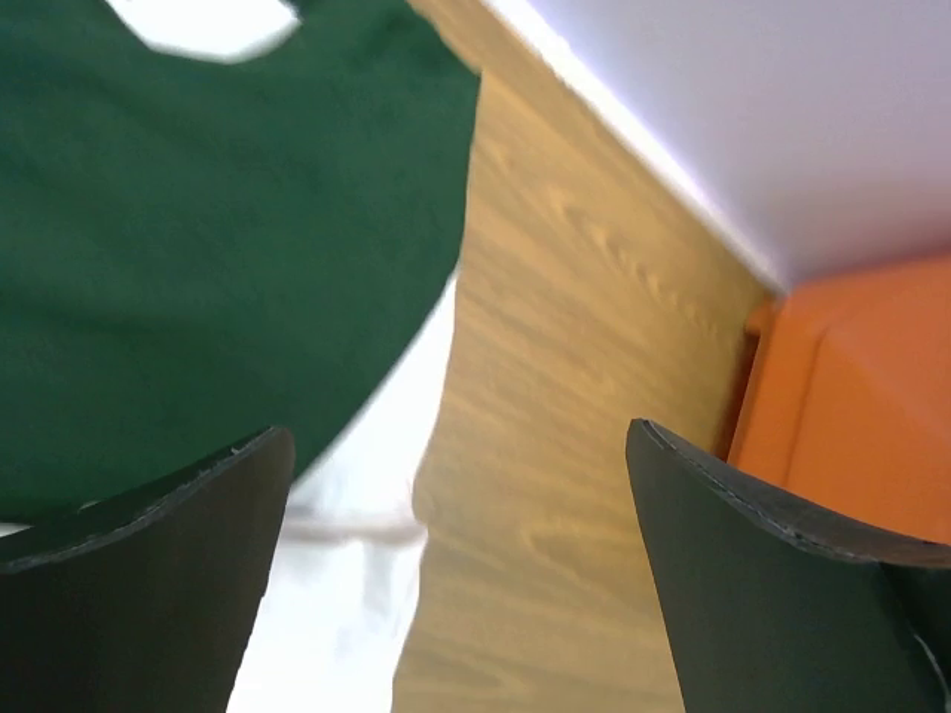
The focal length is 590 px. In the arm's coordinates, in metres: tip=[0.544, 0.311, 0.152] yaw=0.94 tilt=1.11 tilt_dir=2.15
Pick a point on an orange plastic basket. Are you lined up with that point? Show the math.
Orange plastic basket: at (847, 401)
Going straight down, the gripper lands at: (322, 435)
Offset right in the picture ≈ 0.276 m
Offset up in the picture ≈ 0.016 m
Picture right, in the arm's axes = (cos(yaw), sin(yaw)) = (cos(0.94), sin(0.94)) = (0.590, 0.808)
Picture up, in the arm's axes = (-sin(yaw), cos(yaw)) = (-0.808, 0.590)
Move = offset right × picture right + offset up × picture up = 0.276 × (0.590, 0.808) + 0.016 × (-0.808, 0.590) = (0.150, 0.232) m
Target = tip + move = (0.544, 0.311) + (0.150, 0.232) = (0.694, 0.543) m
Distance to move = √(0.150² + 0.232²) = 0.276 m
Lined up (within 0.02 m)? 0.276 ≥ 0.02, so no
